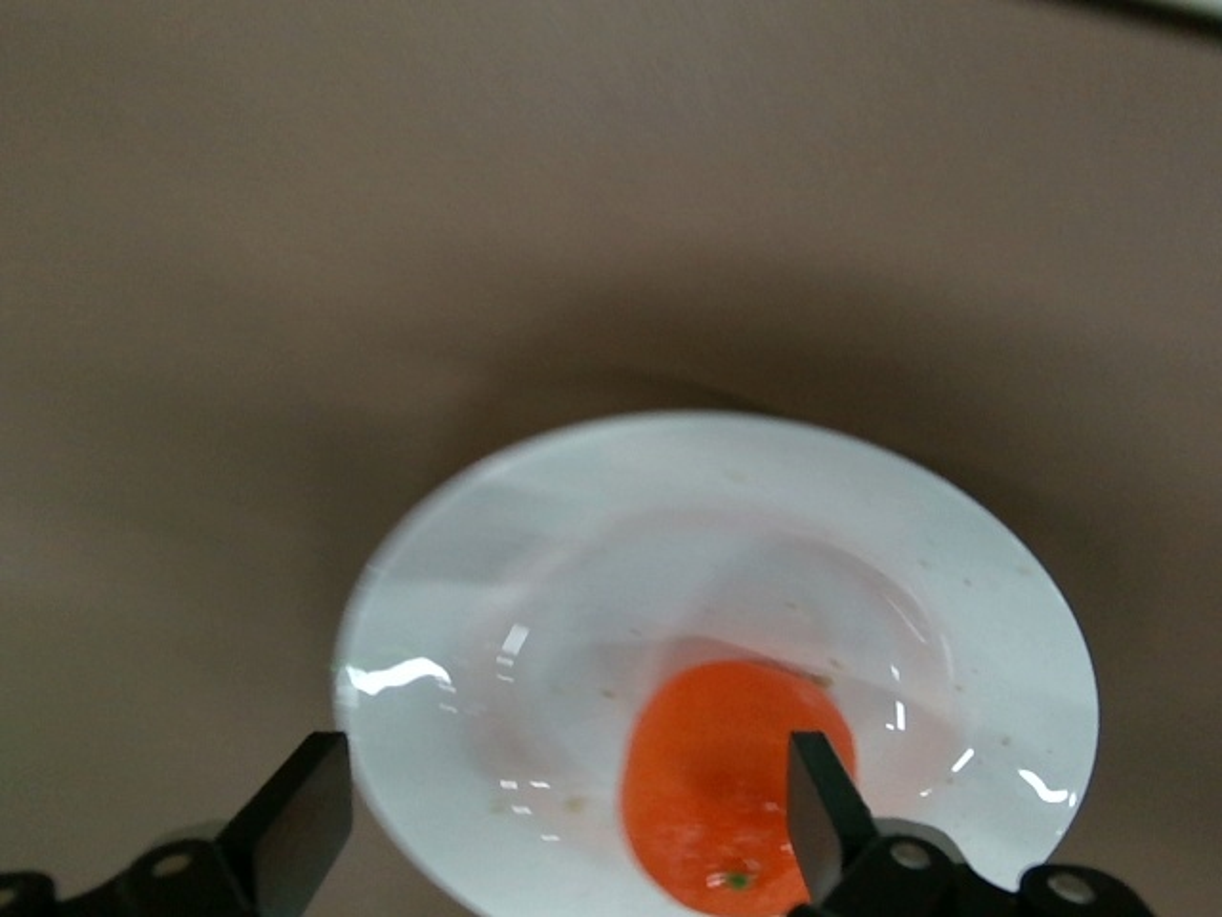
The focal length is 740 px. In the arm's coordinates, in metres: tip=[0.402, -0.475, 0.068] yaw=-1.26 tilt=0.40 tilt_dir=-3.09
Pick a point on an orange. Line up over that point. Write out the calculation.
Orange: pixel (726, 784)
Going straight down, the gripper lands at: (605, 572)
Error right in the picture ≈ 0.038 m
Error up in the picture ≈ -0.051 m
Picture right, in the arm's axes = (cos(yaw), sin(yaw)) = (cos(-1.26), sin(-1.26)) = (0.306, -0.952)
Picture up, in the arm's axes = (-sin(yaw), cos(yaw)) = (0.952, 0.306)
Move = error right × picture right + error up × picture up = 0.038 × (0.306, -0.952) + (-0.051) × (0.952, 0.306) = (-0.037, -0.052) m
Target = tip + move = (0.402, -0.475) + (-0.037, -0.052) = (0.365, -0.527) m
Distance to move = √((-0.037)² + (-0.052)²) = 0.064 m
Lined up already (within 0.02 m)? 0.064 ≥ 0.02, so no
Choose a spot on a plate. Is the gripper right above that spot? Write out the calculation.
Plate: pixel (571, 572)
Going straight down, the gripper lands at: (605, 572)
Error right in the picture ≈ -0.010 m
Error up in the picture ≈ -0.001 m
Picture right, in the arm's axes = (cos(yaw), sin(yaw)) = (cos(-1.26), sin(-1.26)) = (0.306, -0.952)
Picture up, in the arm's axes = (-sin(yaw), cos(yaw)) = (0.952, 0.306)
Move = error right × picture right + error up × picture up = -0.010 × (0.306, -0.952) + (-0.001) × (0.952, 0.306) = (-0.004, 0.009) m
Target = tip + move = (0.402, -0.475) + (-0.004, 0.009) = (0.398, -0.466) m
Distance to move = √((-0.004)² + 0.009²) = 0.010 m
Lined up (within 0.02 m)? 0.010 < 0.02, so yes
